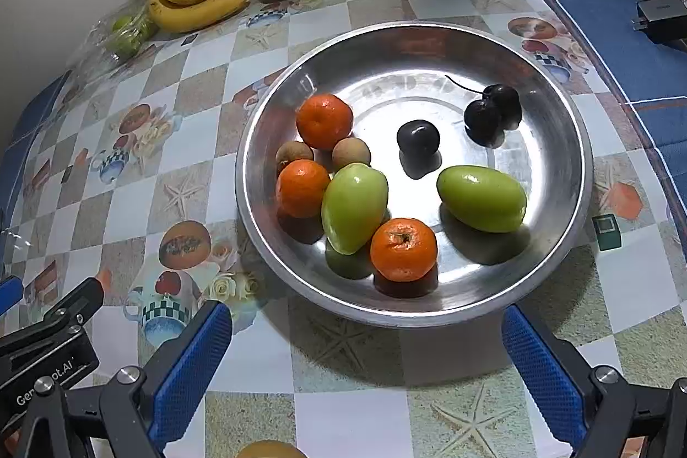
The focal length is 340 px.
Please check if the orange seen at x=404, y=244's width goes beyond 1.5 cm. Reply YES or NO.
YES
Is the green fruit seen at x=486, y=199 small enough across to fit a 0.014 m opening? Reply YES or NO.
NO
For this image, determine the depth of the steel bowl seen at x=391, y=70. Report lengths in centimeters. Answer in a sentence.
The range from the camera to the steel bowl seen at x=391, y=70 is 26.7 cm.
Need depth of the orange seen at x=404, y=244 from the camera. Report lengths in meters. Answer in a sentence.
The range from the camera to the orange seen at x=404, y=244 is 0.178 m.
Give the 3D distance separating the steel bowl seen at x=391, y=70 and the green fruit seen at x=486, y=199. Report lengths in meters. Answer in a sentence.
Going straight from the steel bowl seen at x=391, y=70 to the green fruit seen at x=486, y=199 covers 0.149 m.
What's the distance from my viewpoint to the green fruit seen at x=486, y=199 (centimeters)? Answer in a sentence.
In this image, the depth of the green fruit seen at x=486, y=199 is roughly 17.9 cm.
